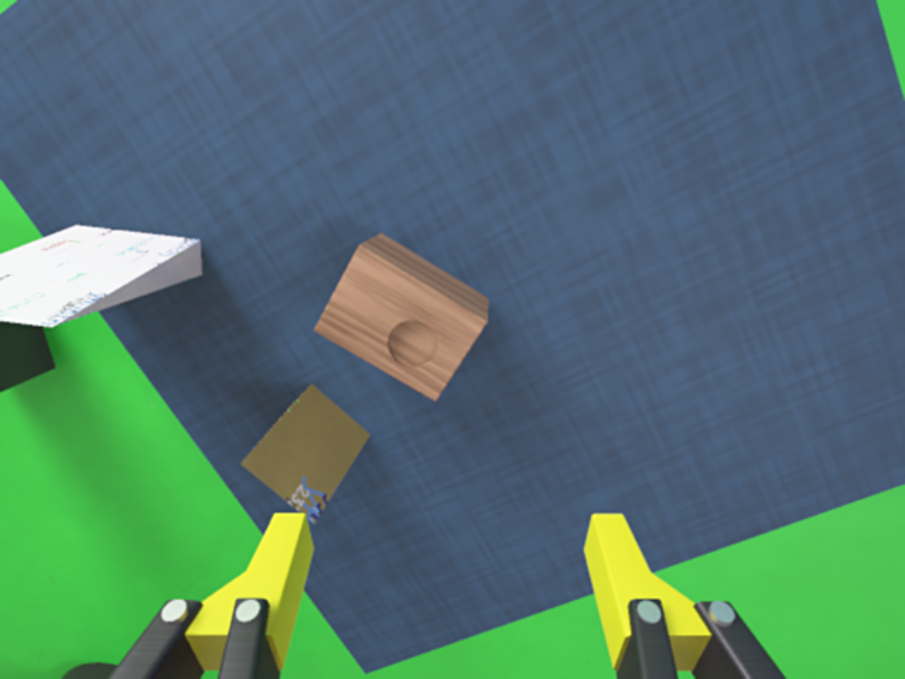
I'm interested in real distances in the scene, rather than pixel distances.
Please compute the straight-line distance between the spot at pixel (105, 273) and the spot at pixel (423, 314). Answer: 0.141 m
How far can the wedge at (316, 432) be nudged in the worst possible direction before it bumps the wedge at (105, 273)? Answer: 0.083 m
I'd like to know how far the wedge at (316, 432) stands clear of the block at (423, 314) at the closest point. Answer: 0.050 m
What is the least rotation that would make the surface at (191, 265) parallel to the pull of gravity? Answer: 0°
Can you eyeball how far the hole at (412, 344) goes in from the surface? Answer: 0.003 m
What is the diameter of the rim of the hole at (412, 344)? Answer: 0.023 m
